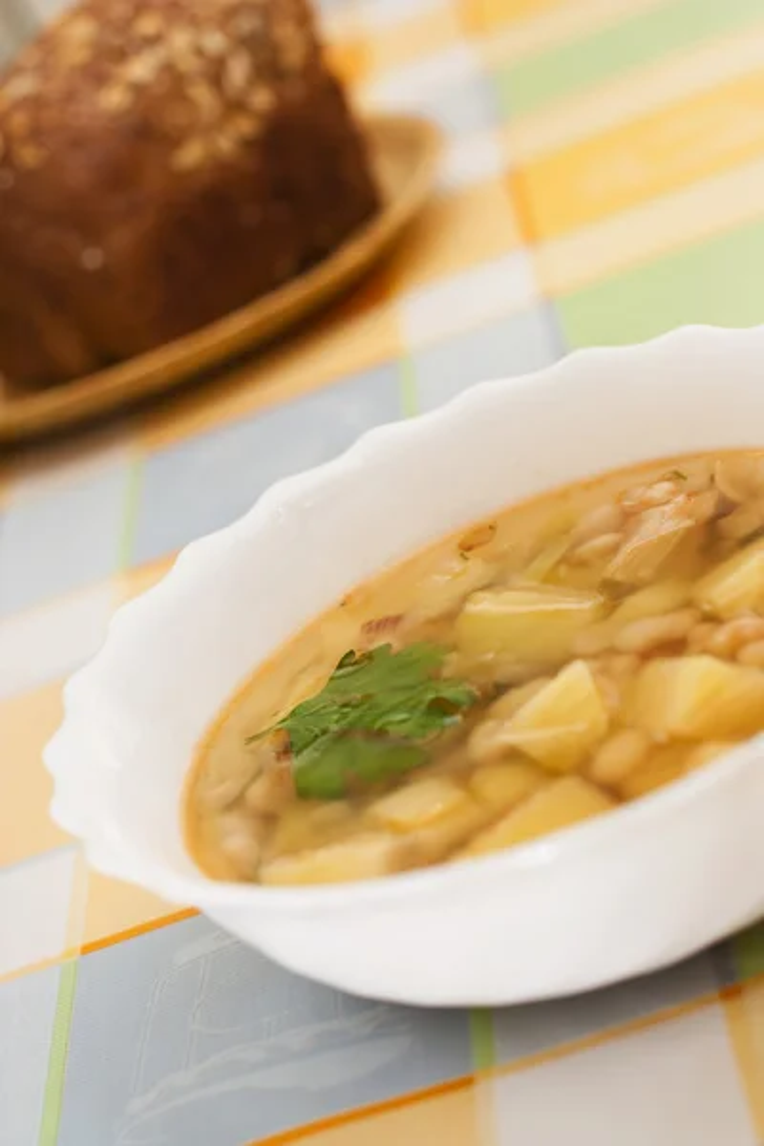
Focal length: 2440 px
Query: wondering how long the potato chunk at (543, 816) is
Give it in cm.
Result: Maybe 2.7 centimeters.
Query: How broad is the green herb garnish in cm?
Result: roughly 2.5 centimeters
Query: Distance of the potato chunk at (543, 816) from the lens in cm?
Result: It's roughly 43.9 centimeters from the lens.
Query: Determine the distance from the potato chunk at (543, 816) to the green herb garnish at (371, 721). Give it in cm.
Result: About 5.3 centimeters.
